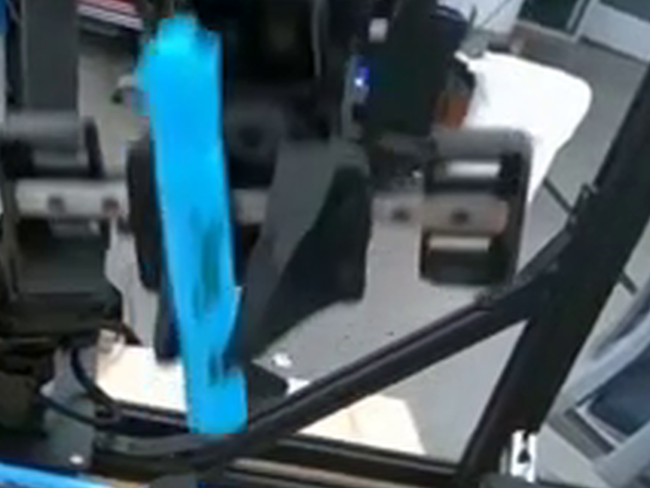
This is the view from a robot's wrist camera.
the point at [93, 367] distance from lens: 786 millimeters
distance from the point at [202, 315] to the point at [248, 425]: 461 millimeters
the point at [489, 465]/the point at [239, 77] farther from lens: the point at [489, 465]
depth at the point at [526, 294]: 688 millimeters
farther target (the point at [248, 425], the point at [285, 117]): the point at [248, 425]
